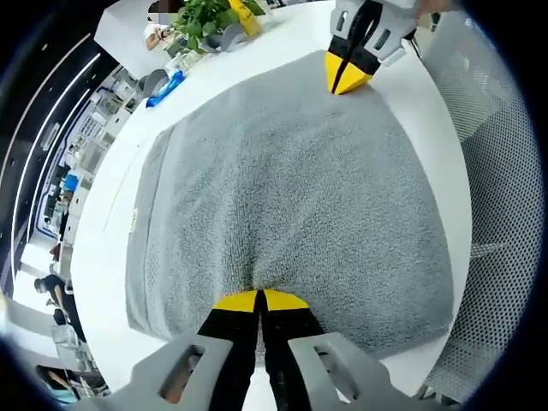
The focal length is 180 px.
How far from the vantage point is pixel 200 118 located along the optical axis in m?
0.23

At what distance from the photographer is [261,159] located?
153 millimetres

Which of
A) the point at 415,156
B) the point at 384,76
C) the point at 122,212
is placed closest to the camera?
the point at 415,156

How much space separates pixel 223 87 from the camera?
270 mm

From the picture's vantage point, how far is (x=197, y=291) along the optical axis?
0.13 meters

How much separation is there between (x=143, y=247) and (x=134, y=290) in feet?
0.21

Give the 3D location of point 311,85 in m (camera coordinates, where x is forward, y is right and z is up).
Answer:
(0.172, 0.051, 0.144)

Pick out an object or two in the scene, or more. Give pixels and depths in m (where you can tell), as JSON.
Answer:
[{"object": "potted plant", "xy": [198, 17]}, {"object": "grey towel", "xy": [282, 197], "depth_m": 0.135}, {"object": "white table", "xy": [214, 81], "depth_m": 0.306}]

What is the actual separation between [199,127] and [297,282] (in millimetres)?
227

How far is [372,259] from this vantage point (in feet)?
0.31

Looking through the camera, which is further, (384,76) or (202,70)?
(202,70)

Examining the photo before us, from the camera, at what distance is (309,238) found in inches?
4.56

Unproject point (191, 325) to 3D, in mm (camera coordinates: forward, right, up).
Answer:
(126, -68, -104)

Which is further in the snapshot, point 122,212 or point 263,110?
point 122,212

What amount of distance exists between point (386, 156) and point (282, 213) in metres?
0.09

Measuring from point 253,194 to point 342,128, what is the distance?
0.10 m

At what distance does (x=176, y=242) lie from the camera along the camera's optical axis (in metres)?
0.16

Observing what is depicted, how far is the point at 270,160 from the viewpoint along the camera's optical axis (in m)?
0.15
